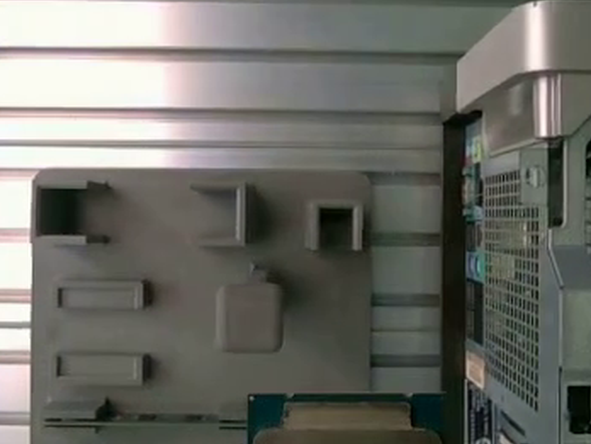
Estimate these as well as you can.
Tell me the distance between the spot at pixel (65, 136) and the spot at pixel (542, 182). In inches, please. Around 12in.
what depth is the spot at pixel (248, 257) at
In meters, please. About 0.44m.
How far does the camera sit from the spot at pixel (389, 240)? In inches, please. 17in or so.
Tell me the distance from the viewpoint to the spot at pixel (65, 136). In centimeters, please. Estimated at 44cm.
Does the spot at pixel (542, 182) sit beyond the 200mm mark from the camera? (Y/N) Y
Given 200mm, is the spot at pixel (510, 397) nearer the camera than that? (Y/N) N
